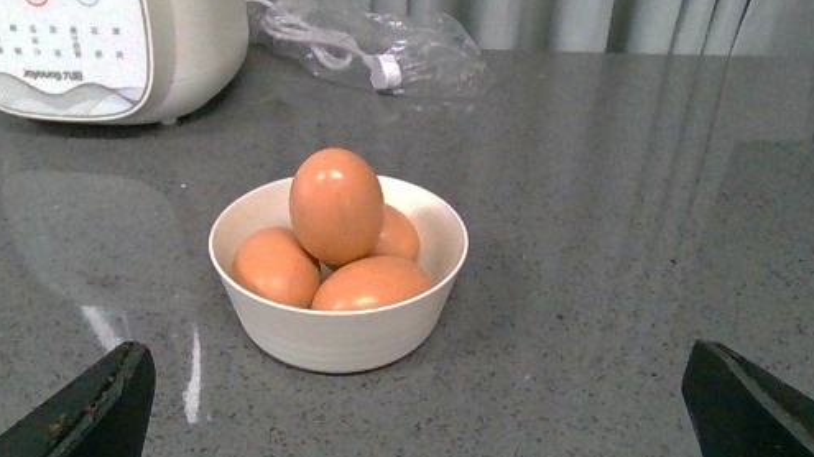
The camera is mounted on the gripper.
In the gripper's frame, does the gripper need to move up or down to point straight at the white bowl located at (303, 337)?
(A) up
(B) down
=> B
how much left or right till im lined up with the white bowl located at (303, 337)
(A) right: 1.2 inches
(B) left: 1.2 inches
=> B
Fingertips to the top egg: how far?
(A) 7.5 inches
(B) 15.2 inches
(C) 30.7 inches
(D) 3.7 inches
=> A
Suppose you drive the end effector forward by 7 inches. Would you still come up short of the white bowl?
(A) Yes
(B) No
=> B
